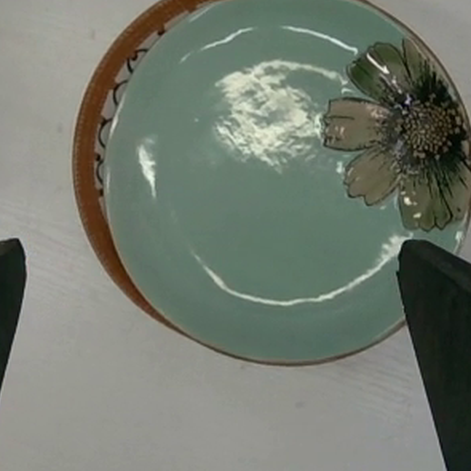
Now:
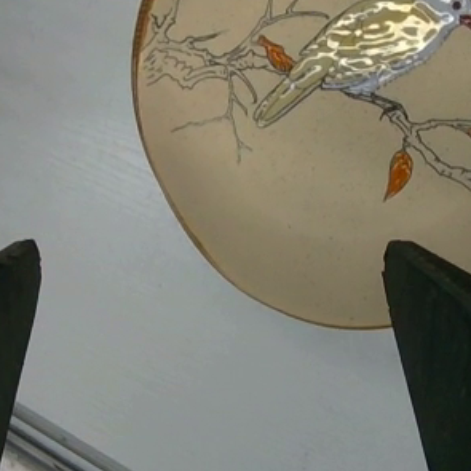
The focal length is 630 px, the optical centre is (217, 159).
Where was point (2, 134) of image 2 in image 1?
out of view
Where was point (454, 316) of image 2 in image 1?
on the gripper
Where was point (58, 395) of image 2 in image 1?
out of view
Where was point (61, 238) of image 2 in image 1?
out of view
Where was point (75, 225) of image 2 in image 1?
out of view
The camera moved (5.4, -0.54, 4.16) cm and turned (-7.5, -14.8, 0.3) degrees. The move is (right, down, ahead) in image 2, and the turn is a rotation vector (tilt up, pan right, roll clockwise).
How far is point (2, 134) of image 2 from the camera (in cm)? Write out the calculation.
Same point in image 1: out of view, so can't triangulate
Estimated depth ~ 41.7 cm
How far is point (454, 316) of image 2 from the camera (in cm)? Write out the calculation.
Same point in image 1: it moves with the camera, so can't triangulate
Estimated depth ~ 10.5 cm
